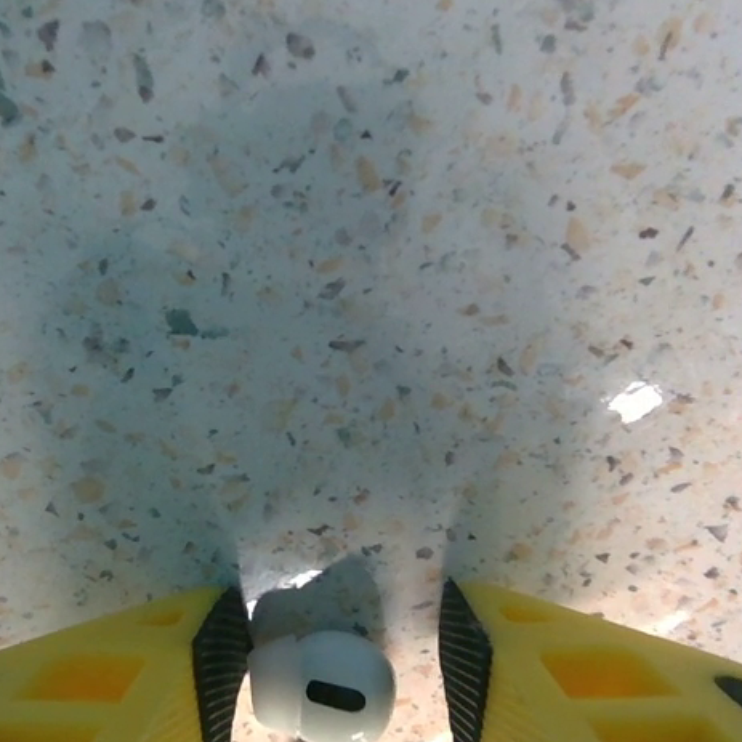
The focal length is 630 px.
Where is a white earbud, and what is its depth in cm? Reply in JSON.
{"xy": [319, 689], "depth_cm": 8.5}
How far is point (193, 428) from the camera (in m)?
0.08
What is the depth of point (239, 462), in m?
0.09
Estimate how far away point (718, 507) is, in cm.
9.1
